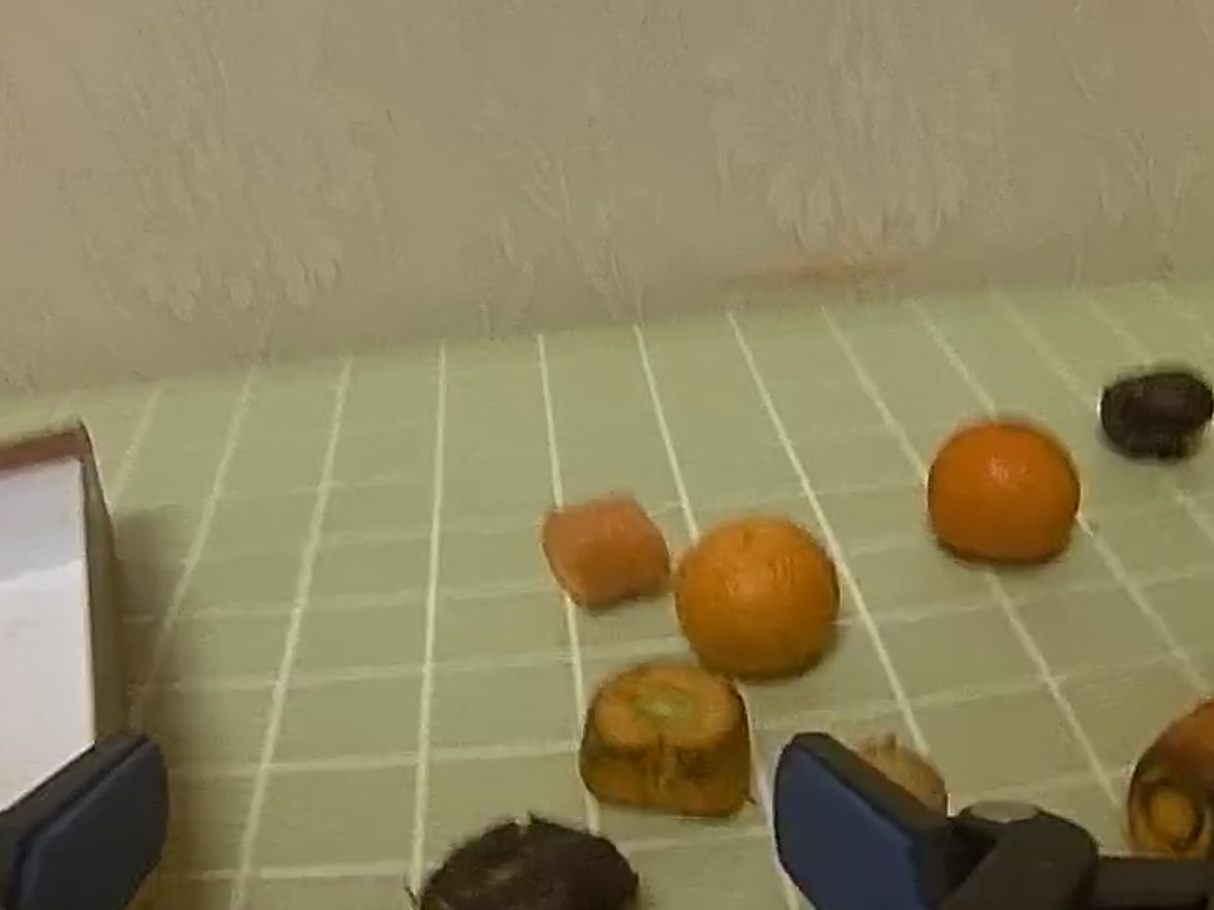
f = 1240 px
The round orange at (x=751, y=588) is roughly 39 millimeters across.
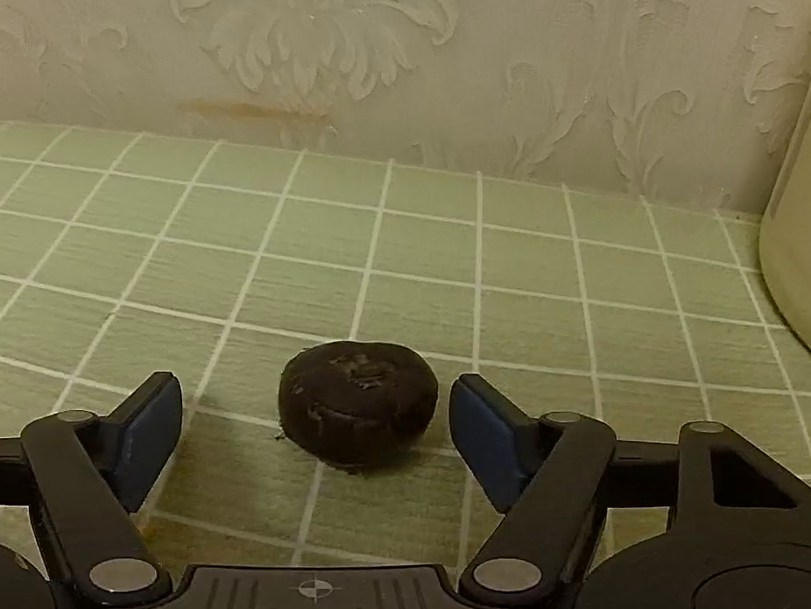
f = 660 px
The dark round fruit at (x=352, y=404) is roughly 38 millimeters across.
